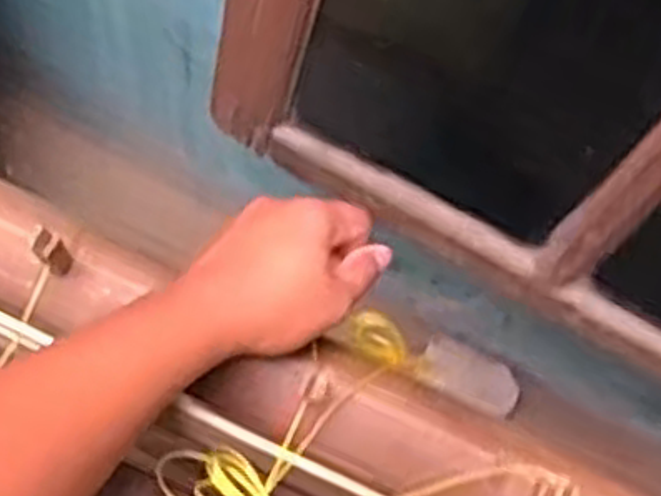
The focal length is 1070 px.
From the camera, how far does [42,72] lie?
1405 mm

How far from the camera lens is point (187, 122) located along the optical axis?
54.41 inches

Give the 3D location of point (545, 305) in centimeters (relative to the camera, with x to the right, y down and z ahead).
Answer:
(16.5, 4.7, 87.2)

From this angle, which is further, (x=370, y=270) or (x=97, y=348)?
(x=370, y=270)

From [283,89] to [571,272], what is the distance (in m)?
0.249

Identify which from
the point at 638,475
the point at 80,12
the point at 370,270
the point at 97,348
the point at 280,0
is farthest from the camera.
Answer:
the point at 638,475

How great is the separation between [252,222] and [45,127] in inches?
38.60

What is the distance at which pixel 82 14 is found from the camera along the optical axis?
4.122 feet

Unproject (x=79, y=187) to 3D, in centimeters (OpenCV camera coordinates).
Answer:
(-36.4, -9.0, 154.0)

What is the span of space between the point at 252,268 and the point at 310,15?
247 millimetres

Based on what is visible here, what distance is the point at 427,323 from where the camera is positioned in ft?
4.841

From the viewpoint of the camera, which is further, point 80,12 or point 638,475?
point 638,475

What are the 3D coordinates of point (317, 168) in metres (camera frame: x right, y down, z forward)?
(-0.012, -0.063, 0.885)

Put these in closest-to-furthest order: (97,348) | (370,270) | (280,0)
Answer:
1. (97,348)
2. (370,270)
3. (280,0)

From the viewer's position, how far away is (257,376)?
592 millimetres

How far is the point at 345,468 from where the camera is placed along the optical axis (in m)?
0.596

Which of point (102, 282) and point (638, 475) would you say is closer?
point (102, 282)

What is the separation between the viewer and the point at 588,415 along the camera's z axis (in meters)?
1.464

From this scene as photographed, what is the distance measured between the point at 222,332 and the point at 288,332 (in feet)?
0.170

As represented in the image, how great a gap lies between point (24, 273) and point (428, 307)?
906 mm

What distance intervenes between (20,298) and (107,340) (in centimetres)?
15.4

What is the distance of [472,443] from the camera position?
617 mm

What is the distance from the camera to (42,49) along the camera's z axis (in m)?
1.370
